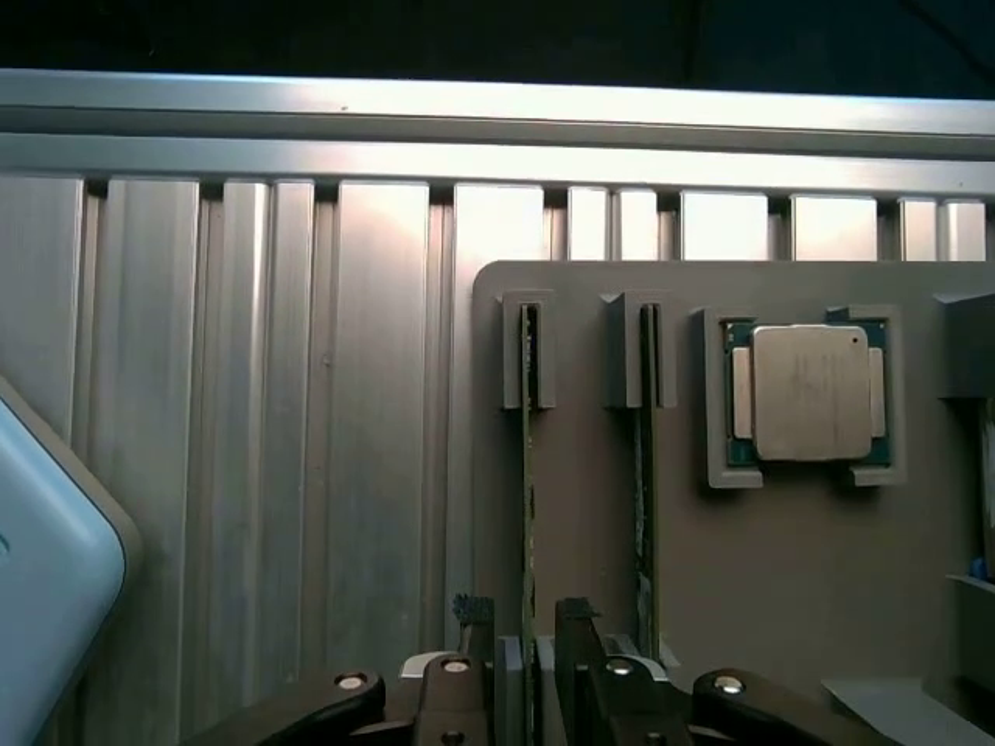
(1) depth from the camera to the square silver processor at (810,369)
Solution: 19.2 centimeters
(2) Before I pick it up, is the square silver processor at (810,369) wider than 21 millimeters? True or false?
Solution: true
